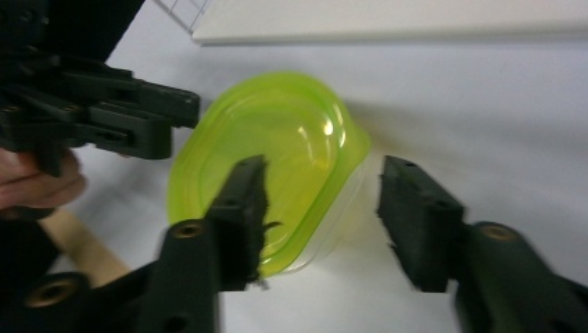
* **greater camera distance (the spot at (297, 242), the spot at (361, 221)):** the spot at (361, 221)
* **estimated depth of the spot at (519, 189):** 14 cm
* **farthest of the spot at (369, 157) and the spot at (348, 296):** the spot at (369, 157)
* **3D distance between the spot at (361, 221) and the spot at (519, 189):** 8 cm
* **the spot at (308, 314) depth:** 16 cm
